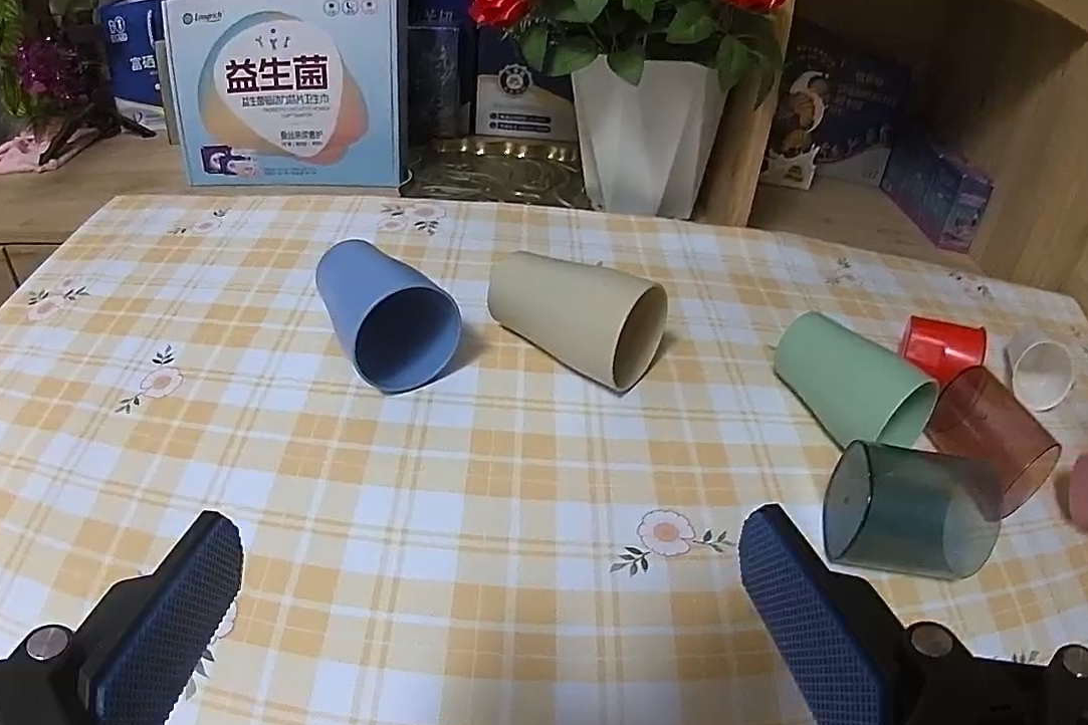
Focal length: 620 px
Query: Which horizontal direction in the frame leads the translucent red cup near (x=980, y=422) to the blue cup near (x=399, y=326)?
(A) left (B) right
Result: A
Query: Is the translucent red cup near (x=980, y=422) found to the left or right of the beige cup near (x=594, y=317) in this wrist-cam image?
(A) right (B) left
Result: A
Query: Do you think the beige cup near (x=594, y=317) is too wide for the gripper fingers if they open to 10 cm?
(A) No (B) Yes
Result: A
